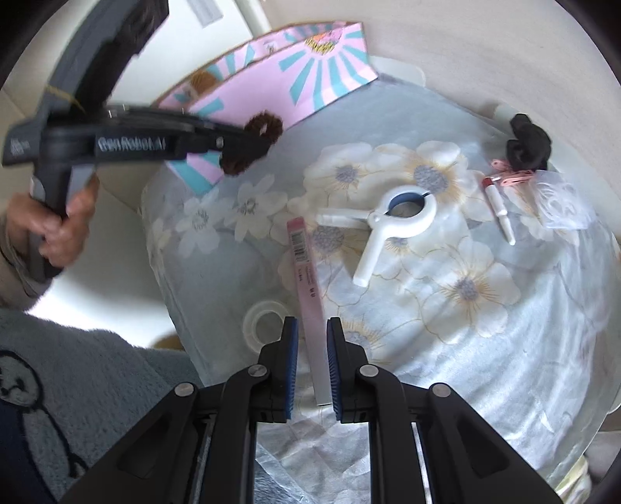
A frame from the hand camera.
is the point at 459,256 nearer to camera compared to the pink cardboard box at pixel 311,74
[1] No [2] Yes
[2]
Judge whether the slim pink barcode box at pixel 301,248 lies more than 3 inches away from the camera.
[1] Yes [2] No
[1]
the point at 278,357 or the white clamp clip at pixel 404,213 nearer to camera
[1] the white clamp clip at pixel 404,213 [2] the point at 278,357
[2]
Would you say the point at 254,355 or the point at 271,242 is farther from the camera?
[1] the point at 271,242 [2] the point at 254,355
[1]
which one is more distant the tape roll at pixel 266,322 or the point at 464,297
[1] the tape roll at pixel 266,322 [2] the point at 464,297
[1]
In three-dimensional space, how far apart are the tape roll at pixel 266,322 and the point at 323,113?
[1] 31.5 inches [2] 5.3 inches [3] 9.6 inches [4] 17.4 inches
[3]
